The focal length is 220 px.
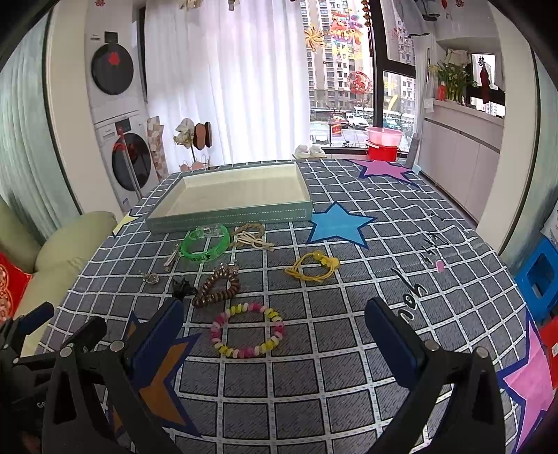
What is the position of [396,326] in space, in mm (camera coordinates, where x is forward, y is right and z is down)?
(73, 52, 37)

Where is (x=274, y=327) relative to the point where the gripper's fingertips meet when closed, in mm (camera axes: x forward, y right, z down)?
(68, 1, 50)

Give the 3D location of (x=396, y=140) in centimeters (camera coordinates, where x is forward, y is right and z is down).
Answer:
(157.1, 112.1, -89.0)

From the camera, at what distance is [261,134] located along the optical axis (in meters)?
1.808

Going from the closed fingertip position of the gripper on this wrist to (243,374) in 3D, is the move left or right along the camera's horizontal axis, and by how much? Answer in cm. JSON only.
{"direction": "left", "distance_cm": 2.7}

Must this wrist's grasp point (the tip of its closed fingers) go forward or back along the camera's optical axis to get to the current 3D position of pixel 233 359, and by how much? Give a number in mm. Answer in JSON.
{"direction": "forward", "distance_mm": 43}

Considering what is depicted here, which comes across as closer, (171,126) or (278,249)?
(278,249)

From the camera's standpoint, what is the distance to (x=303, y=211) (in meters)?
0.329

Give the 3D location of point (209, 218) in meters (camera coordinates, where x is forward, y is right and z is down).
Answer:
(0.332, -0.102, -0.032)

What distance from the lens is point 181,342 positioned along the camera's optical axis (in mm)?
187

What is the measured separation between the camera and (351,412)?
122 millimetres

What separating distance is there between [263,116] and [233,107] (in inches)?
11.13

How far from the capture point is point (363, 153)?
1954 millimetres

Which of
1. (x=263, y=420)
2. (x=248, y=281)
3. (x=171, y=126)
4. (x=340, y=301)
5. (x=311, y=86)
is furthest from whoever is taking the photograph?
(x=171, y=126)

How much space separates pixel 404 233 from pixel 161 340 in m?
0.341

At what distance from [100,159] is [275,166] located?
3.355 ft

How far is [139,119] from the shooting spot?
54.67 inches

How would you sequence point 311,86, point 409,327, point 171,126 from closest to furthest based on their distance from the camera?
point 409,327, point 311,86, point 171,126

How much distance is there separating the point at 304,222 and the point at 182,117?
2.042m

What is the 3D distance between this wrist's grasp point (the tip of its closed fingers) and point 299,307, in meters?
0.097

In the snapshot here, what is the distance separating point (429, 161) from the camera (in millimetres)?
1591

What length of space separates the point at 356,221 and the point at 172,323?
31.1cm

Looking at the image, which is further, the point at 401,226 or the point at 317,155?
the point at 317,155

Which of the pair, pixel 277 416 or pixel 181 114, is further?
pixel 181 114

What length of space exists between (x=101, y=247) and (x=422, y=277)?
1.814ft

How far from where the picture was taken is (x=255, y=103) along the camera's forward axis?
162.7 cm

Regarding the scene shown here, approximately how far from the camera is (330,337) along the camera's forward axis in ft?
0.601
